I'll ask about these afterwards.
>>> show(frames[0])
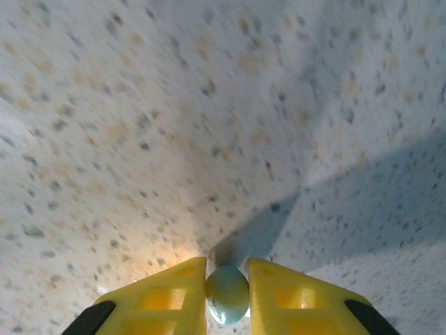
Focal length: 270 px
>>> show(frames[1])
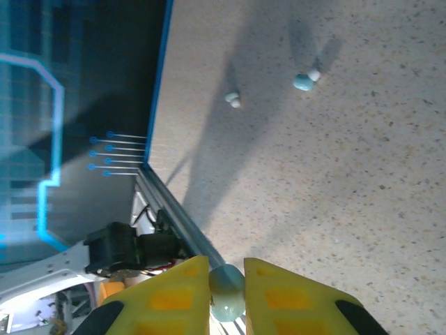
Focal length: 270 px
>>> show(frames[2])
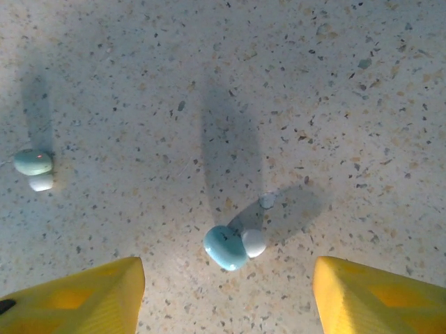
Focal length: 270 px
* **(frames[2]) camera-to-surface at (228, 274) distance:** 0.133 m
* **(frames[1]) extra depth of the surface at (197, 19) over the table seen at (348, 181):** 0.257 m
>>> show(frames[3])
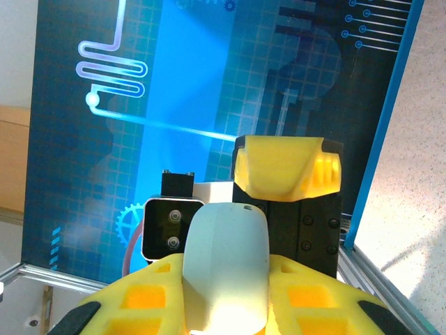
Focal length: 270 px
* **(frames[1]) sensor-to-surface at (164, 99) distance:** 0.621 m
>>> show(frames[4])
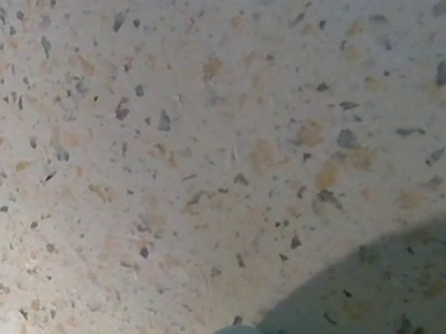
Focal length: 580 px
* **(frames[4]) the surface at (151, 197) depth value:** 0.107 m
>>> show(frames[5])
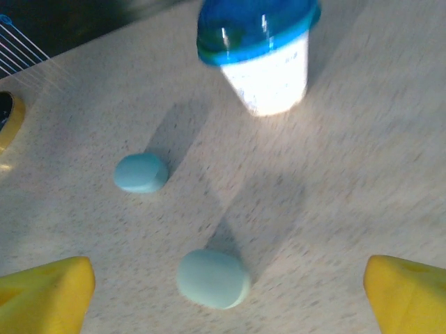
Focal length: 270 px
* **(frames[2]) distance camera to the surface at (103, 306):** 0.065 m
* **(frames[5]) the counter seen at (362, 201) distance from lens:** 0.218 m
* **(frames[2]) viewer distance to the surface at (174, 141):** 0.141 m
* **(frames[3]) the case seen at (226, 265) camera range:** 0.077 m
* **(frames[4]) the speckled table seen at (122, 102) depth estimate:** 0.108 m
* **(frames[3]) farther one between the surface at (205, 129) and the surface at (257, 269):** the surface at (205, 129)
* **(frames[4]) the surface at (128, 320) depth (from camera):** 0.114 m
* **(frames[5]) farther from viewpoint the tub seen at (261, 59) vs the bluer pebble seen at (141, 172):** the bluer pebble
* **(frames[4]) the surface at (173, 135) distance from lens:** 0.104 m
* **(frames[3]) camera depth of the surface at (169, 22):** 0.707 m
